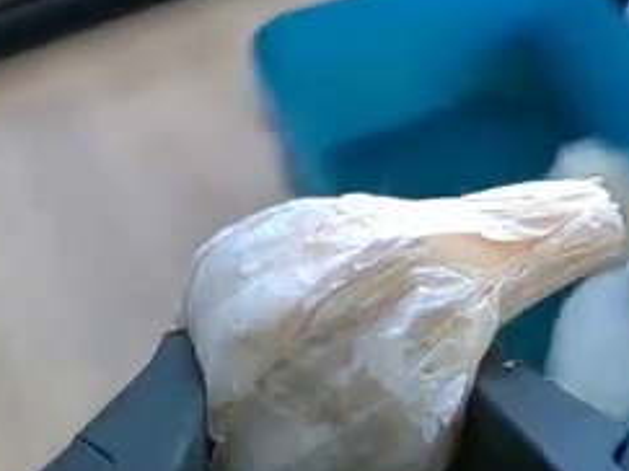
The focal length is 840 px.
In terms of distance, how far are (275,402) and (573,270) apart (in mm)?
41

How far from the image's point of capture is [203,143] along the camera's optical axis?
0.355 metres

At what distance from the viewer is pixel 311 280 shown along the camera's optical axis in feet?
0.302

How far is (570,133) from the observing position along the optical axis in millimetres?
339

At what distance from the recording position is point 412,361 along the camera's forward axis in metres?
0.088

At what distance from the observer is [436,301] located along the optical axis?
0.299 ft

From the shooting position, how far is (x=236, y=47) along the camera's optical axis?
39.0cm

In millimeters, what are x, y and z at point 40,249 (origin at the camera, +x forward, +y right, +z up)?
(324, -108, -5)

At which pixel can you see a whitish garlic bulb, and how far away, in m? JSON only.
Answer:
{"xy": [371, 368], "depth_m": 0.087}

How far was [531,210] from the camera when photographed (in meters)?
0.104

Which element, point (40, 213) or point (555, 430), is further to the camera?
point (40, 213)

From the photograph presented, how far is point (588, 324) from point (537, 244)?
170 millimetres

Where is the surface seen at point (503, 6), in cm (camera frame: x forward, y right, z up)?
(33.4, 7.4, 9.0)

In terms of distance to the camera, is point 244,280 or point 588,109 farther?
point 588,109

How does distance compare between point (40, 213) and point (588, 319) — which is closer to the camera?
point (588, 319)

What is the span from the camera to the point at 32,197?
13.38 inches

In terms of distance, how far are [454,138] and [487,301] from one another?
26.3 centimetres

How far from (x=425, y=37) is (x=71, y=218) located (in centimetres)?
15.8
